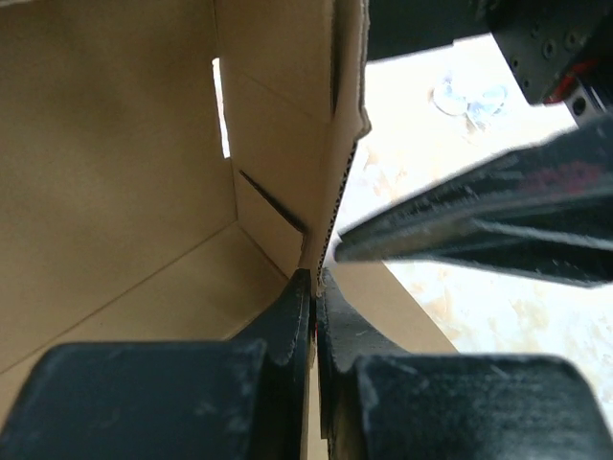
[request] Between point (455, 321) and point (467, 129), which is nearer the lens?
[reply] point (455, 321)
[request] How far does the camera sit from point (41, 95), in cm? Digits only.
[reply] 11.6
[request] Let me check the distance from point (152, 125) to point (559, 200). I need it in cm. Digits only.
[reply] 13.9
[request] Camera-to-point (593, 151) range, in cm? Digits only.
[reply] 6.9
